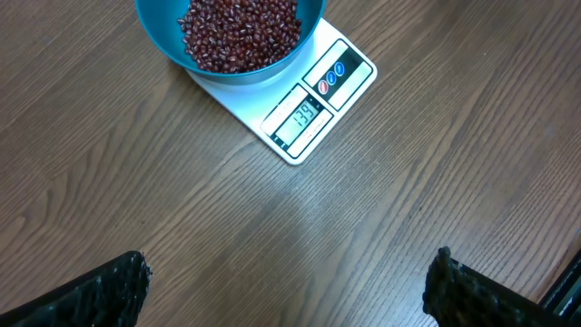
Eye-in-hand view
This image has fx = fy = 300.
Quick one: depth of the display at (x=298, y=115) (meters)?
It's roughly 0.328 metres from the lens.

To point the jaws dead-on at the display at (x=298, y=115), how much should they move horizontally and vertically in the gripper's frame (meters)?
Move 0.007 metres right and 0.024 metres down.

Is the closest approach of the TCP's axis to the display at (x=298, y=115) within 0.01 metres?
nope

